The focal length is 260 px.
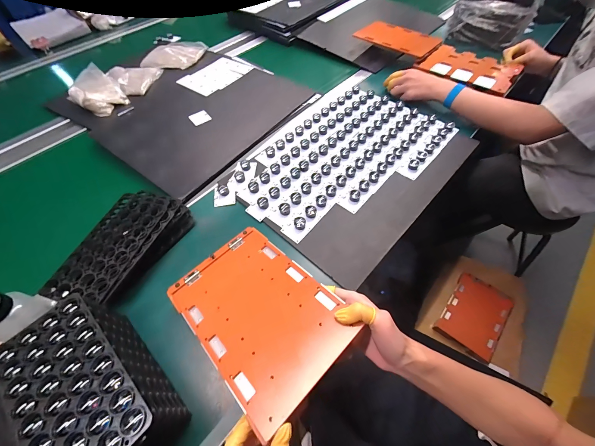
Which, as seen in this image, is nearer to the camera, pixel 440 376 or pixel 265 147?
pixel 440 376

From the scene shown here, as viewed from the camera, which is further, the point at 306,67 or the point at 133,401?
the point at 306,67

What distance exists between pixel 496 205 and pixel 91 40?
5.383ft

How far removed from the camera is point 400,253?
102.2 centimetres

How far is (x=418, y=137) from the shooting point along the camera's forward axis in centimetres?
59.3

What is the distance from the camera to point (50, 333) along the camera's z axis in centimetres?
30.1

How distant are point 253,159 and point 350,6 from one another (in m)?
0.843

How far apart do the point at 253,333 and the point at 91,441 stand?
0.176m

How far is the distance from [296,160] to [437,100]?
15.23 inches

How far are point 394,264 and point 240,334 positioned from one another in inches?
32.88

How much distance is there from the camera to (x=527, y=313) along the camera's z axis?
105.1 cm

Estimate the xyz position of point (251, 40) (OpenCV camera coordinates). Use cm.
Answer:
(-16.7, -67.0, 94.1)

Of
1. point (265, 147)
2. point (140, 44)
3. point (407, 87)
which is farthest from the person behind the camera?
point (140, 44)

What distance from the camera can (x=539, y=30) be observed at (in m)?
0.935

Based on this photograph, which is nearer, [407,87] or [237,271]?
[237,271]

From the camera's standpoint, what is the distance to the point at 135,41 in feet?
3.731

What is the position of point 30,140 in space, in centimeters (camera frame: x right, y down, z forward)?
(-69.0, -21.2, 66.6)

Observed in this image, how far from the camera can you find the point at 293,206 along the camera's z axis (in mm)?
510

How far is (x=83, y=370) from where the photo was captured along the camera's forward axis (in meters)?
0.278

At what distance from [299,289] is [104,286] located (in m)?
0.292

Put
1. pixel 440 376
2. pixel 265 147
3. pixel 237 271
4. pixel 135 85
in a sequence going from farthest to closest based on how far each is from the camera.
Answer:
1. pixel 135 85
2. pixel 265 147
3. pixel 237 271
4. pixel 440 376

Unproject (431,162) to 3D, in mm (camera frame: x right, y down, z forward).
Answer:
(285, -127, 543)

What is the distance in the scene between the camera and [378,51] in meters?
0.864
